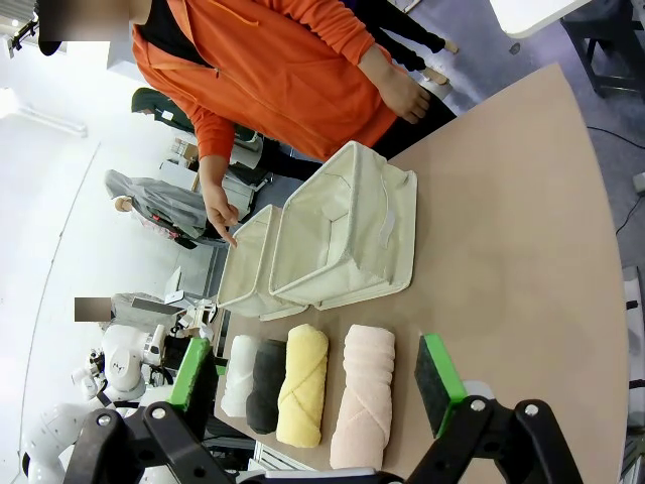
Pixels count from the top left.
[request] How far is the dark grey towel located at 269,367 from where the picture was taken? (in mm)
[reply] 744 mm.
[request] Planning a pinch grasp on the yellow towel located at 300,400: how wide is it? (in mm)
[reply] 75 mm.
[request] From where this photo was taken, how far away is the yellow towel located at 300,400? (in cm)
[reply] 60.6 cm.
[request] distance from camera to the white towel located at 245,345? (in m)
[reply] 0.899 m.
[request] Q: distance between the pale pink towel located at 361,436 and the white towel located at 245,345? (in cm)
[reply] 51.5 cm.
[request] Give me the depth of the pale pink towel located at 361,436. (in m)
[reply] 0.448 m.
